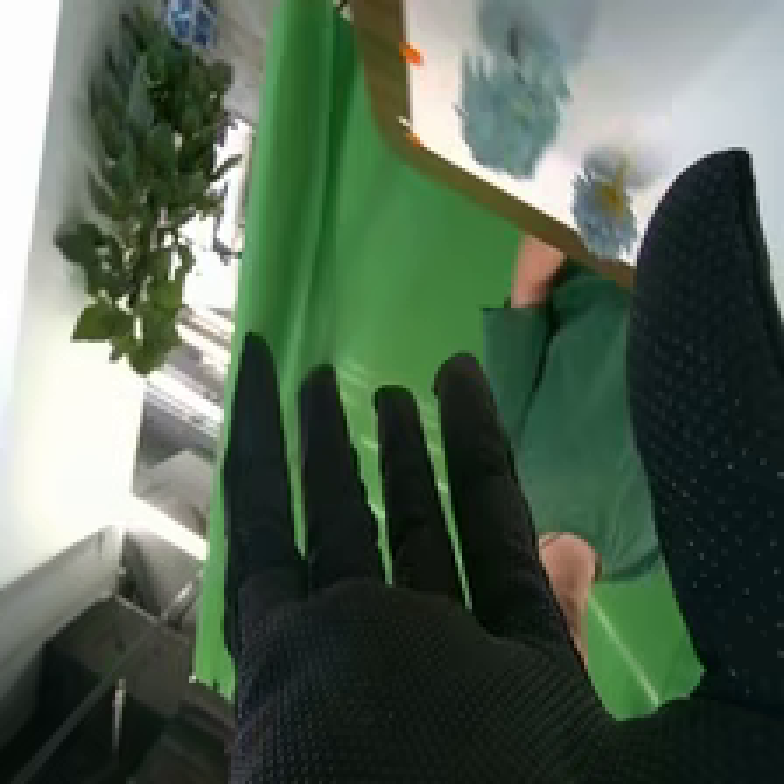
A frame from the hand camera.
With respect to the blue flower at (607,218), is the leafy green plant on the right or the left as seen in the photo?
=> left
What depth direction, closer to the camera or farther from it, takes the leafy green plant to the blue flower?
=> closer
